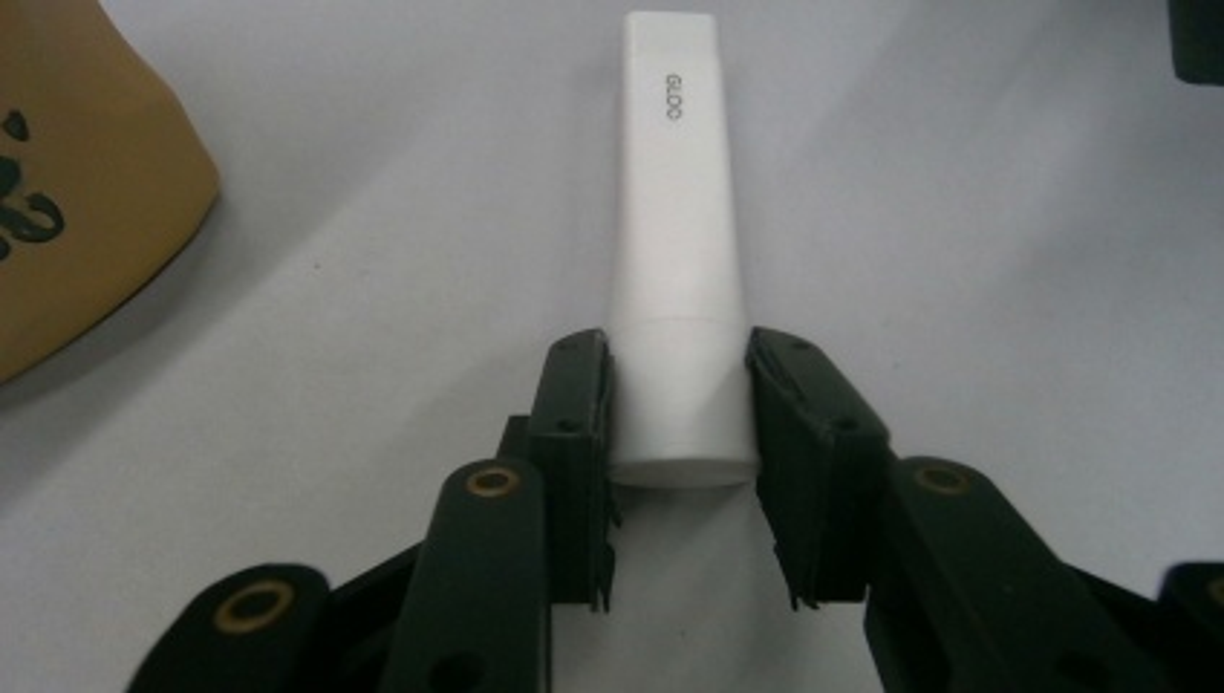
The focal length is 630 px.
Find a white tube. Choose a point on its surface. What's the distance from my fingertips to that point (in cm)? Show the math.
Where the fingertips would meet: at (665, 388), depth: about 11.4 cm
White tube: at (674, 261), depth: about 8.9 cm
Forward = object depth - fingertip depth = 8.9 - 11.4 = -2.5 cm
Right of the fingertips: about -0.1 cm
Down from the fingertips: about -2.0 cm
Total distance = sqrt(forward^2 + right^2 + down^2) = sqrt((-2.5)^2 + (-0.1)^2 + (-2.0)^2) = 3.2 cm
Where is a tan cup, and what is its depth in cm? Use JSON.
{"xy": [73, 186], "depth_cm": 9.3}
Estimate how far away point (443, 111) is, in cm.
13.5
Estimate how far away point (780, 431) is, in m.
0.077
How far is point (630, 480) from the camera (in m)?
0.088
